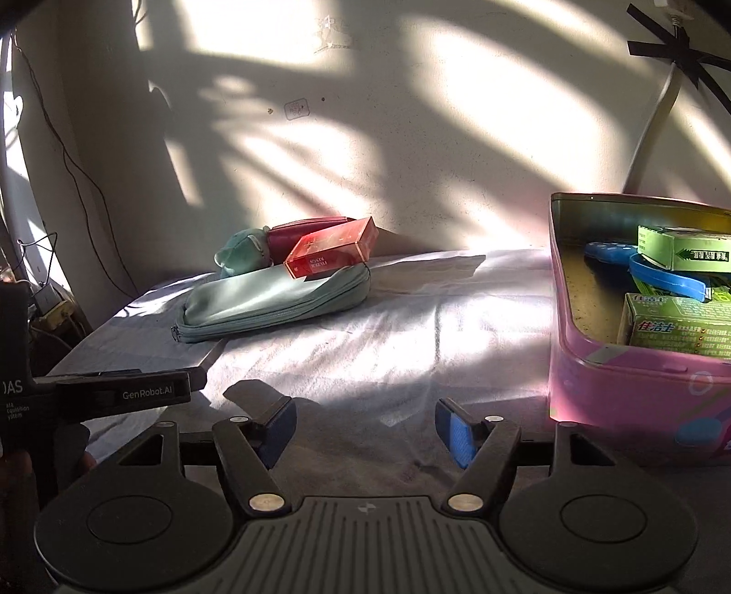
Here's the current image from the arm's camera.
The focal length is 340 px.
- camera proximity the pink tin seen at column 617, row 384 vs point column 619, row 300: the pink tin seen at column 617, row 384
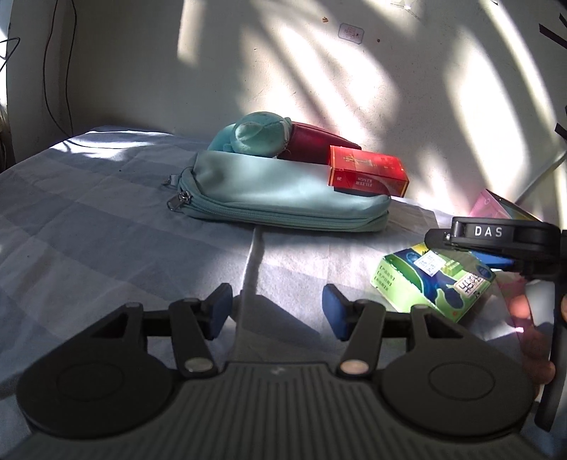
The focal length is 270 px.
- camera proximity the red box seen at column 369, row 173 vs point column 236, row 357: point column 236, row 357
